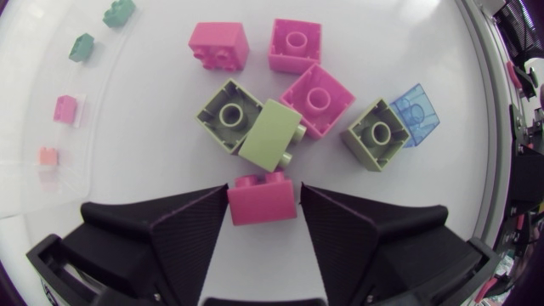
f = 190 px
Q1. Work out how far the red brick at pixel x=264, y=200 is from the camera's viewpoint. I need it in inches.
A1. 3.6 inches from the camera.

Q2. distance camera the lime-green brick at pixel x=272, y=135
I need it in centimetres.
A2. The camera is 9.2 centimetres from the lime-green brick at pixel x=272, y=135.

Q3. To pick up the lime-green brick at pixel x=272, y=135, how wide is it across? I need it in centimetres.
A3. About 1.9 centimetres.

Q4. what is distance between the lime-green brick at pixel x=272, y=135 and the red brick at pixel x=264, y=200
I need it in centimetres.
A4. Just about 3.2 centimetres.

